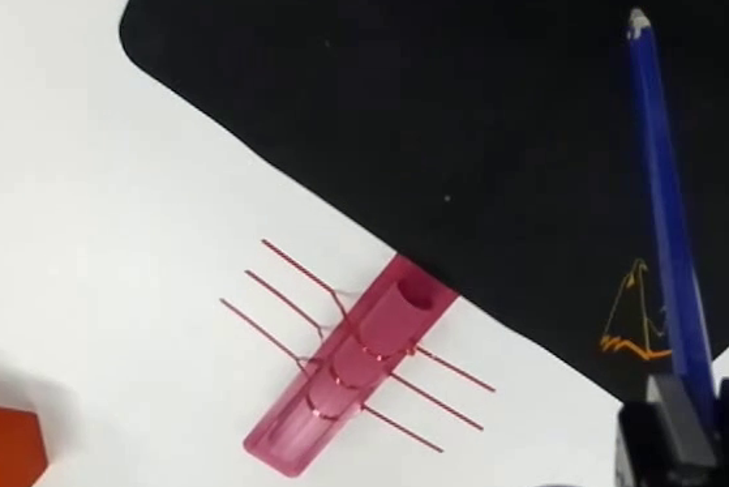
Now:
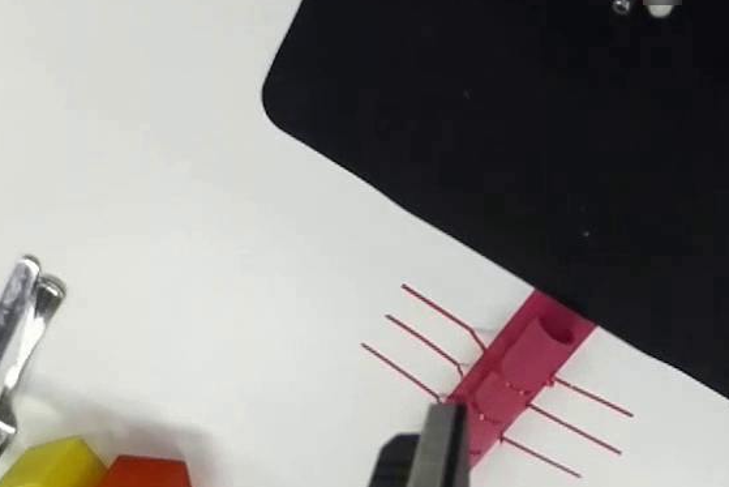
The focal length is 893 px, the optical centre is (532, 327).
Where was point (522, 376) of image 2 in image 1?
[380, 342]
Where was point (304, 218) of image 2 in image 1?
[161, 163]
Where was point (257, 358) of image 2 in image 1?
[113, 308]
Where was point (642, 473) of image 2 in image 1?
[503, 451]
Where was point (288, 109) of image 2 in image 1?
[146, 47]
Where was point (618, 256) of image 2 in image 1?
[479, 224]
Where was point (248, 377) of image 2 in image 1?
[103, 328]
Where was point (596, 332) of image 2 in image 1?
[458, 301]
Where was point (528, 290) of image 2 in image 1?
[390, 253]
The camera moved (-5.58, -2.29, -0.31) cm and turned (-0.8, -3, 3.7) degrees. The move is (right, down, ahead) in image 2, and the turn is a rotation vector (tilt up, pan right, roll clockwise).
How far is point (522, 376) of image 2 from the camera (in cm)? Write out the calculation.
Match in image 1: (380, 342)
Lens distortion: small
Without the rotation = (380, 342) rotated by (0.8, 3, -3.7) degrees = (429, 338)
Disparity in x = 429 - 522 = -93 px
Pixels from centre = 429 - 532 = -103 px
Depth = (focal length * move right - pixels from centre * move ahead) / disparity = (893 * (-5.58) - (-103) * (-0.31)) / (-93) = (-4982.94 - 31.93) / (-93) = -5014.87 / (-93) = 53.9 cm
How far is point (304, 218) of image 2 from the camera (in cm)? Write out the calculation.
Match in image 1: (161, 163)
Lens distortion: small
Without the rotation = (161, 163) rotated by (0.8, 3, -3.7) degrees = (204, 176)
Disparity in x = 204 - 304 = -100 px
Pixels from centre = 204 - 532 = -328 px
Depth = (focal length * move right - pixels from centre * move ahead) / disparity = (893 * (-5.58) - (-328) * (-0.31)) / (-100) = (-4982.94 - 101.68) / (-100) = -5084.62 / (-100) = 50.8 cm
